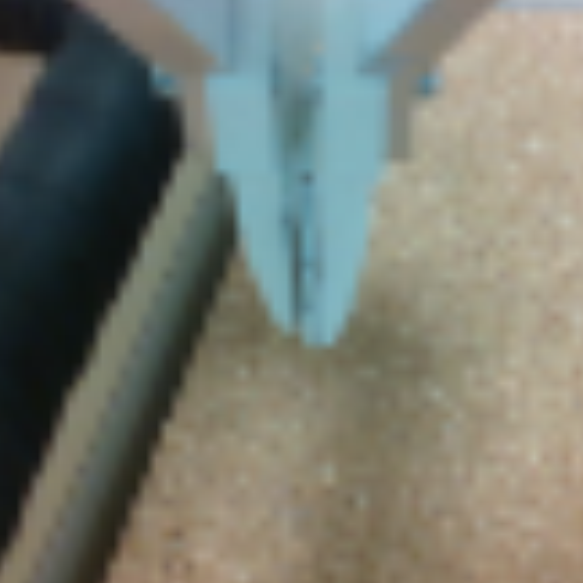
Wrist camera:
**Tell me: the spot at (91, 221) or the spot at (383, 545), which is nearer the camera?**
Out of the spot at (91, 221) and the spot at (383, 545), closest to the camera is the spot at (91, 221).

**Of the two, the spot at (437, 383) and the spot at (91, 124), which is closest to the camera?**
In the depth comparison of the spot at (437, 383) and the spot at (91, 124), the closer one is the spot at (91, 124).

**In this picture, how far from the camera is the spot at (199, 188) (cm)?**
Looking through the camera, the spot at (199, 188) is about 31.3 centimeters away.

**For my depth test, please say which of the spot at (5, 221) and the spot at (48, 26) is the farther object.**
Between the spot at (5, 221) and the spot at (48, 26), the one lying at greater depth is the spot at (48, 26).

